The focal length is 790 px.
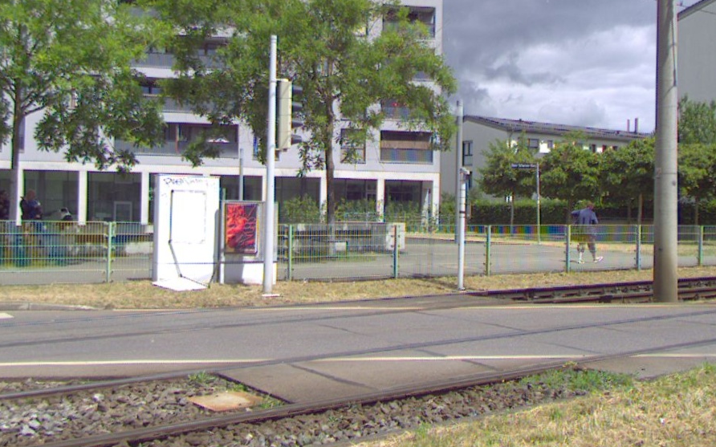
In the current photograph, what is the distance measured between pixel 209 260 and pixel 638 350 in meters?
8.38

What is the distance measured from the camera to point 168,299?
1116cm

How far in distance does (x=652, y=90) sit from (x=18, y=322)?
10.0m

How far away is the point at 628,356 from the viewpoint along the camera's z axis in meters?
7.47

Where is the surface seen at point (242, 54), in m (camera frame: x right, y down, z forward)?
(-2.63, -3.67, 17.67)

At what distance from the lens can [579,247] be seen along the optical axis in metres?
19.7

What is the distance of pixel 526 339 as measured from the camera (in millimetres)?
8332

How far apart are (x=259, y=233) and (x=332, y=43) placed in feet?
16.7

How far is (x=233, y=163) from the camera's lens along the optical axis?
2048 inches

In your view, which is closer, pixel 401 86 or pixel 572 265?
pixel 572 265

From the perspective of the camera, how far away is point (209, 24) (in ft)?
65.7

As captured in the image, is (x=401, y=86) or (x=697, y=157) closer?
(x=401, y=86)

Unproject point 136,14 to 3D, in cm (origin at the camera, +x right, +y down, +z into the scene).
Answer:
(-505, -456, 1759)

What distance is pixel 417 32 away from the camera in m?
20.8

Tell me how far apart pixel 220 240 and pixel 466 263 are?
6262 millimetres

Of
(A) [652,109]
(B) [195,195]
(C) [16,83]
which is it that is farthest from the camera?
(C) [16,83]

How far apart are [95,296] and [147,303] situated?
3.14ft

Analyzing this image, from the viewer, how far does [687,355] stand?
751 centimetres

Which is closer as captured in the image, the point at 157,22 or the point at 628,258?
the point at 157,22

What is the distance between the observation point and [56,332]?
811cm

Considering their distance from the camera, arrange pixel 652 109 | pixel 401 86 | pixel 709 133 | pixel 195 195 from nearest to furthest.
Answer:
pixel 652 109 → pixel 195 195 → pixel 401 86 → pixel 709 133

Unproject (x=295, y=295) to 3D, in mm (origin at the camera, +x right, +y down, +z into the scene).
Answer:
(-925, 1018, 11631)

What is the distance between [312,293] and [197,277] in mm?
2024
